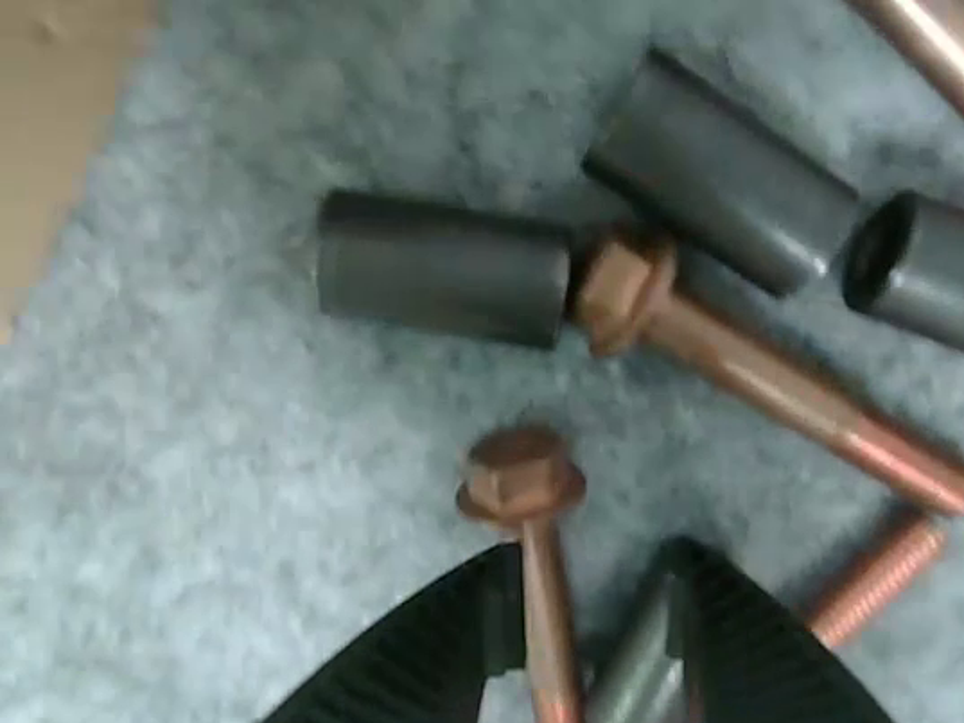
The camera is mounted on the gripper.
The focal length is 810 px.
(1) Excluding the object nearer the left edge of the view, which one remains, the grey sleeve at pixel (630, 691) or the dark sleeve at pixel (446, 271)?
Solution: the grey sleeve
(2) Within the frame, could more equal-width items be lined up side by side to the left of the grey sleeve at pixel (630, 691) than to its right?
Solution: yes
